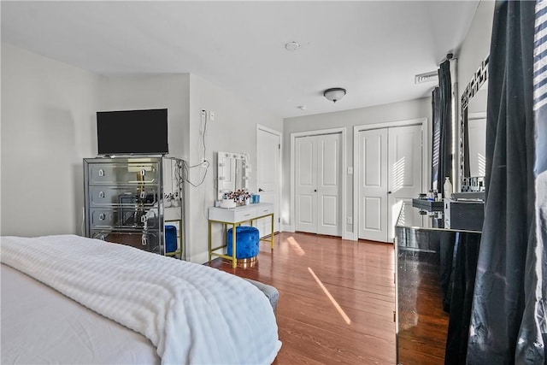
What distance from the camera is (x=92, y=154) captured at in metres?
3.09

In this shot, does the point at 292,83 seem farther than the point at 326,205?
No

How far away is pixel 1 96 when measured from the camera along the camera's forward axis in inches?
92.4

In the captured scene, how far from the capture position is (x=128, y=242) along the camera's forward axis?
2838mm

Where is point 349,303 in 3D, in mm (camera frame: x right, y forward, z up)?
(678, 2229, -1068)

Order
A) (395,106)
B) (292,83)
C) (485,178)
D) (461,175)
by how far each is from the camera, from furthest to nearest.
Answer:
(395,106) > (292,83) > (461,175) > (485,178)

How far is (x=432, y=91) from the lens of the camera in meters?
3.66

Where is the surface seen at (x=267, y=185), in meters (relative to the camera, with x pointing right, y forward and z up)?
(-0.12, 4.74, -0.06)

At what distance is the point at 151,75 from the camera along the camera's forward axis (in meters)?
3.12

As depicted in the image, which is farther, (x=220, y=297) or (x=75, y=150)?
(x=75, y=150)

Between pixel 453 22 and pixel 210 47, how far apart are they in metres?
2.14

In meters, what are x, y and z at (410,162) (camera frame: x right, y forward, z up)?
(2.24, 4.10, 0.32)

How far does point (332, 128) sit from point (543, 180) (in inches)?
161

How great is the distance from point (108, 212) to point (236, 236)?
148 cm

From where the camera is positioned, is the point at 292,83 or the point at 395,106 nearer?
the point at 292,83

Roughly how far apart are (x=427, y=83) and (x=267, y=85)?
2.16 m

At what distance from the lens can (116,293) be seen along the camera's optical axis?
0.89 m

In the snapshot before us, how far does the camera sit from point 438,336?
130 cm

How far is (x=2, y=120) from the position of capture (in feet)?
7.69

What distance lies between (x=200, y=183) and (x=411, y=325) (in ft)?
8.61

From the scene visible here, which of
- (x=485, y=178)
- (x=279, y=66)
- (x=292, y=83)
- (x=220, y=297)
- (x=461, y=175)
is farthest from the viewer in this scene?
(x=292, y=83)

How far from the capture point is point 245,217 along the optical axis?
3398mm

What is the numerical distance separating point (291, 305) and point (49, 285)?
1693mm
